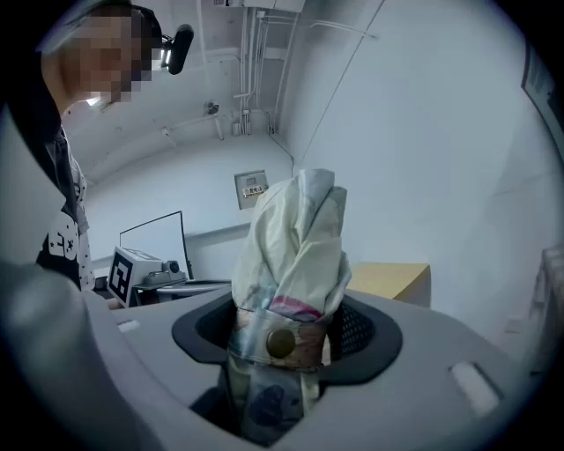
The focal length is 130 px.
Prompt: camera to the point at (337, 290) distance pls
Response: 0.08 metres or so.

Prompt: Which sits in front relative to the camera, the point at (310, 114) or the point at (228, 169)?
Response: Closer: the point at (310, 114)

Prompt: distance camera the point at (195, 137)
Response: It's 1.67 metres away.

